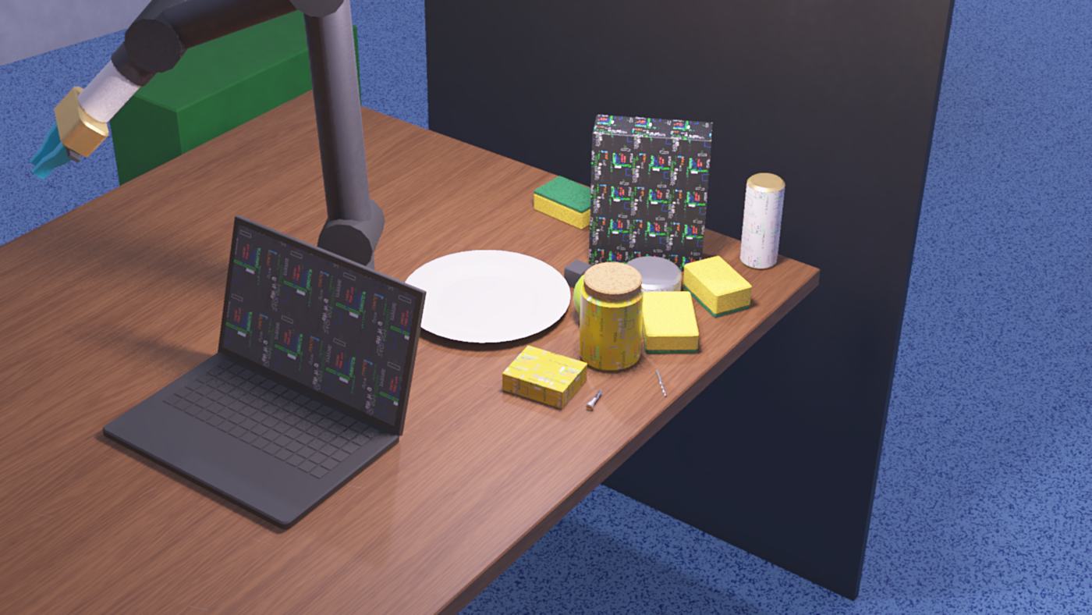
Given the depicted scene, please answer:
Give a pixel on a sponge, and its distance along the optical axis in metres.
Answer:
(565, 201), 2.390 metres

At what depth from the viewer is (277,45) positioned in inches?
133.79

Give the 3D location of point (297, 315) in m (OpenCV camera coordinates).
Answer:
(-0.314, 0.010, 2.000)

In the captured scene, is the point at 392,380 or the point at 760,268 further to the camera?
the point at 760,268

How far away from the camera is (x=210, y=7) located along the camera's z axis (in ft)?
6.536

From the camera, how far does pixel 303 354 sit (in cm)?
200.5

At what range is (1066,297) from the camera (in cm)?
391.2

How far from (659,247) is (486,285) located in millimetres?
255

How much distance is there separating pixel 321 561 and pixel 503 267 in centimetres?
64.0

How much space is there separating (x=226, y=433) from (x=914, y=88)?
1.191 m

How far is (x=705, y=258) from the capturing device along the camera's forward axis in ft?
7.617

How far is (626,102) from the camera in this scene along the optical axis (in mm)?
2797

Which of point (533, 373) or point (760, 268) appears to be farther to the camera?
point (760, 268)

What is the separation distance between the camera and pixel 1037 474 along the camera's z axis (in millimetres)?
3333

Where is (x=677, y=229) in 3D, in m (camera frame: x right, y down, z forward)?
(0.187, -0.112, 2.253)

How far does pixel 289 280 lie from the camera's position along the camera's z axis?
1996mm

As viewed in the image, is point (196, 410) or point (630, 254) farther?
point (630, 254)

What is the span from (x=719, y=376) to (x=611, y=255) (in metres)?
0.733
